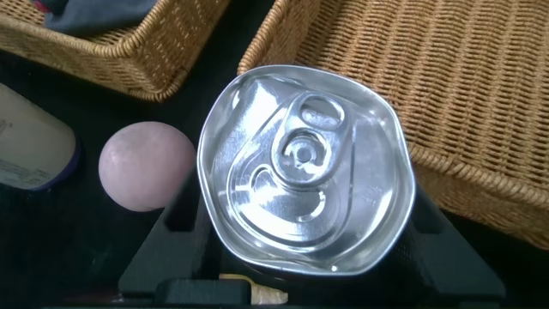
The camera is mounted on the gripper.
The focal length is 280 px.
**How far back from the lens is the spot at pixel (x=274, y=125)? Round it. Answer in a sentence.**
Relative to the camera, the spot at pixel (x=274, y=125) sits at a depth of 9 centimeters.

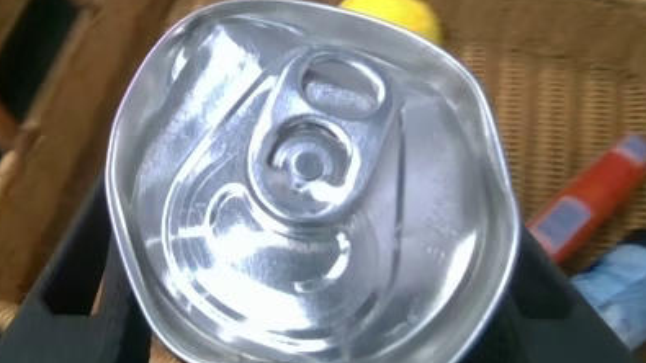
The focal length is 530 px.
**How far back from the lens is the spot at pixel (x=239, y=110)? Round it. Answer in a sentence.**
Relative to the camera, the spot at pixel (x=239, y=110) sits at a depth of 9 centimeters.

